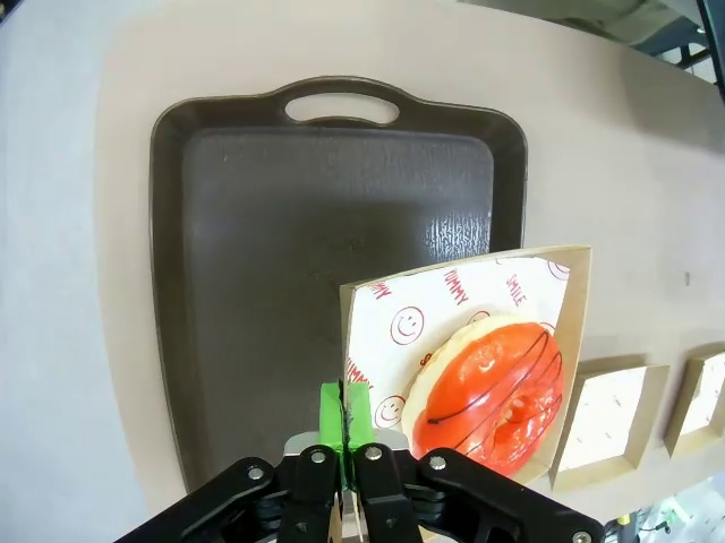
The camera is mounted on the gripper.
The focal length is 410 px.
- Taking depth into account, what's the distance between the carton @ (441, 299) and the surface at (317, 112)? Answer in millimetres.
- 205 mm
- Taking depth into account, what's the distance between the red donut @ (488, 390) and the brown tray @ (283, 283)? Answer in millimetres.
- 205 mm
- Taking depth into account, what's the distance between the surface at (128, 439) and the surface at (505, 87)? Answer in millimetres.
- 483 mm
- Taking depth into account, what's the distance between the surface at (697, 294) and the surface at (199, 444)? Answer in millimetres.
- 565 mm
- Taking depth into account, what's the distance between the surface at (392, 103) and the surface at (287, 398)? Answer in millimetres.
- 257 mm
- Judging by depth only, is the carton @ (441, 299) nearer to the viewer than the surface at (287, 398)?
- yes
